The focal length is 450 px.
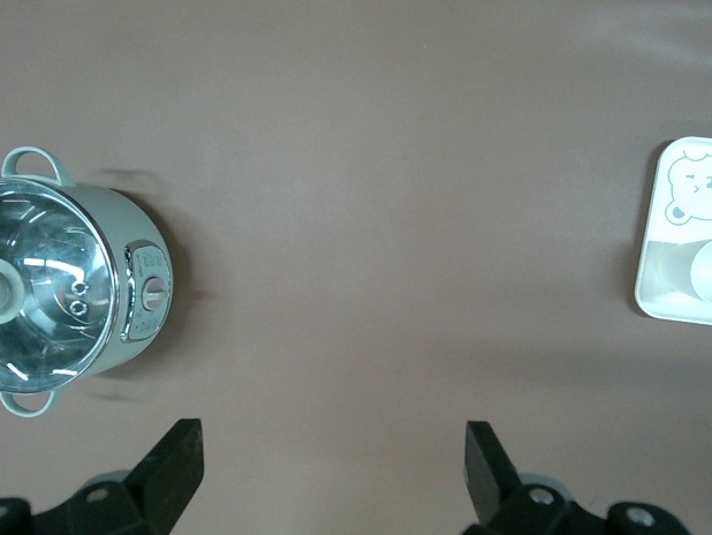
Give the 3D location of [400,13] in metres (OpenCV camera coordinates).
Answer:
(0.056, -0.318, 0.561)

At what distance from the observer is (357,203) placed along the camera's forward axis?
0.583 m

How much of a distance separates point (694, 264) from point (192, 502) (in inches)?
27.72

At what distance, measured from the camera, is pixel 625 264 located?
55.2 cm

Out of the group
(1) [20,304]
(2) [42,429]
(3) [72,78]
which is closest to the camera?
(1) [20,304]

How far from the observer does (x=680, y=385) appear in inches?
21.80

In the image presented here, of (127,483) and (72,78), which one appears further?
(72,78)

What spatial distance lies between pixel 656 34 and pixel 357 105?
1.204ft

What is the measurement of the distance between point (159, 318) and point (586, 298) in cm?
54.2

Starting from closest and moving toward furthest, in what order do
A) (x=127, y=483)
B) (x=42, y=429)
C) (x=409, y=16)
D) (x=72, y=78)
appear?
1. (x=127, y=483)
2. (x=409, y=16)
3. (x=72, y=78)
4. (x=42, y=429)

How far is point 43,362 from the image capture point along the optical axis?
53.3cm

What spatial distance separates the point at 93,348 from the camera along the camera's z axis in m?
0.499

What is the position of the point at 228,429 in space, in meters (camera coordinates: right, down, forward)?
(-0.178, 0.227, 0.622)

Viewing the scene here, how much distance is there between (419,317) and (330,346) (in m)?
0.126

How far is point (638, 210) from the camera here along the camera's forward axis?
0.546m

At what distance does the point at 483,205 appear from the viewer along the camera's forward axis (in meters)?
0.566

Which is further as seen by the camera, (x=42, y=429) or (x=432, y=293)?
(x=42, y=429)

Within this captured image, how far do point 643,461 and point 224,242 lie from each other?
0.621 m

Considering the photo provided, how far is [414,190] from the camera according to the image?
57.4 cm

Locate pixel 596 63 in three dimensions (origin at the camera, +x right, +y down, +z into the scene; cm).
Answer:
(29.3, -24.8, 54.1)

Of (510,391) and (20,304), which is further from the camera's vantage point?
(510,391)

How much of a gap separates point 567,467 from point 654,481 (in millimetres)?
111

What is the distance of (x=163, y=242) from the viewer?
0.580 m
